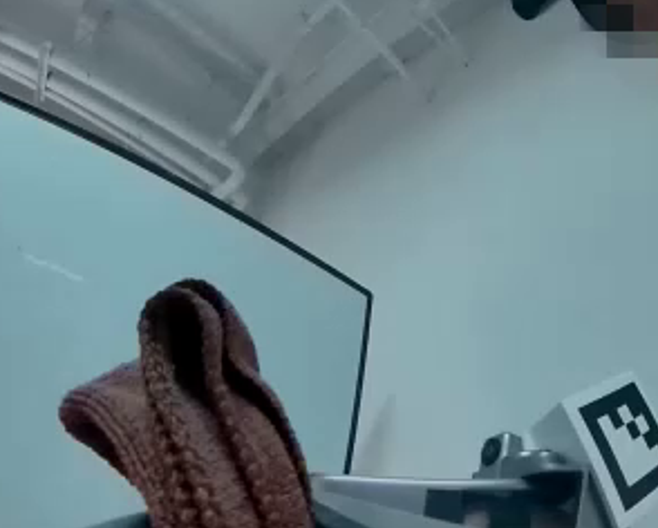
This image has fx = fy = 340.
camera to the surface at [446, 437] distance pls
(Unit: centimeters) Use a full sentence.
The surface at [446, 437] has a depth from the camera of 91.1 centimeters.
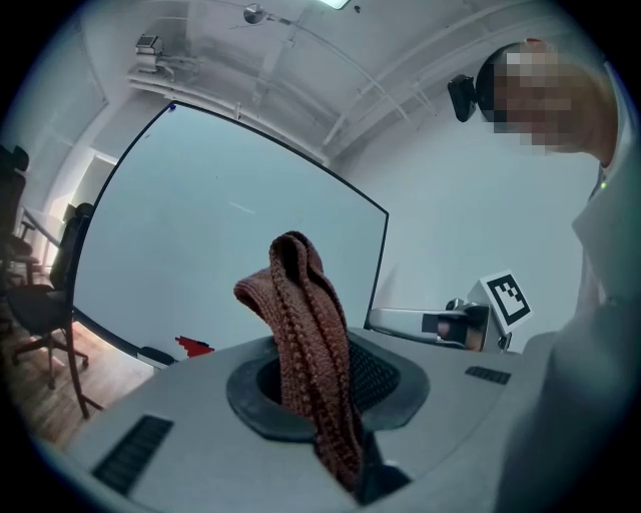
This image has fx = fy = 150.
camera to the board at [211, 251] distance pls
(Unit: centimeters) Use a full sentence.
The board at [211, 251] has a depth from the camera of 40.0 centimeters.
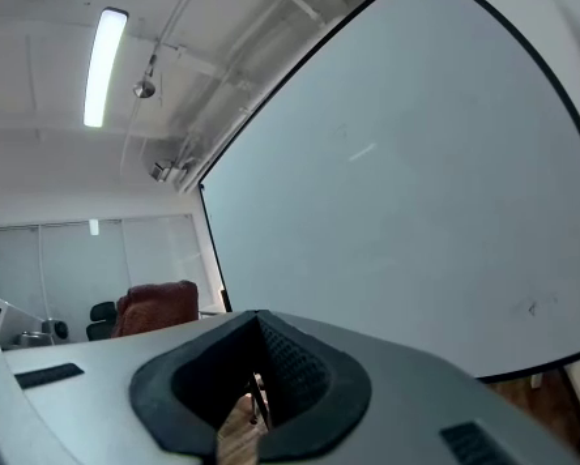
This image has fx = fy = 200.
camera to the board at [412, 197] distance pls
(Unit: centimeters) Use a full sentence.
The board at [412, 197] has a depth from the camera of 36.8 centimeters.
